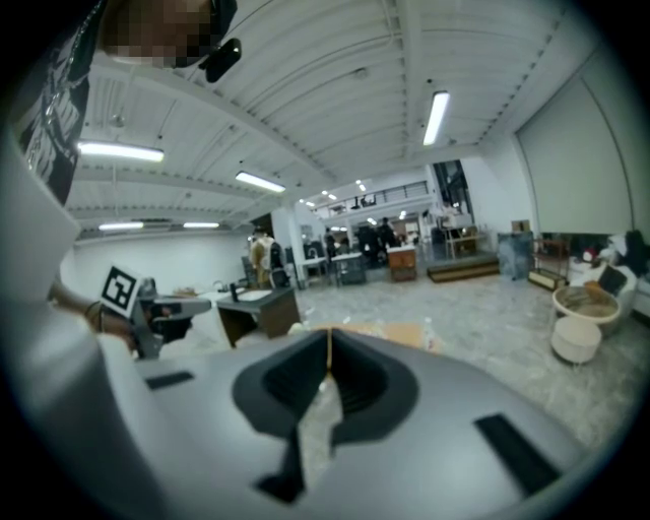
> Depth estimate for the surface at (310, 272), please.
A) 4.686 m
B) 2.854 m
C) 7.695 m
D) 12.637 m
A) 4.686 m
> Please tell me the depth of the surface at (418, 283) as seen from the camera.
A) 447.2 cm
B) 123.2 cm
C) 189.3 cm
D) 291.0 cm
D) 291.0 cm
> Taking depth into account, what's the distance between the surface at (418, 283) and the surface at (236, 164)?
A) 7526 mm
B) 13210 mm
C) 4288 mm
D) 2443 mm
C) 4288 mm
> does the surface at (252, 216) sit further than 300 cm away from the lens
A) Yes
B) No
A) Yes
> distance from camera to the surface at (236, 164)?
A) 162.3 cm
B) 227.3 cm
B) 227.3 cm
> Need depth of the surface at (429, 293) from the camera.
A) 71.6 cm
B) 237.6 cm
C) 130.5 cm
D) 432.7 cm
B) 237.6 cm
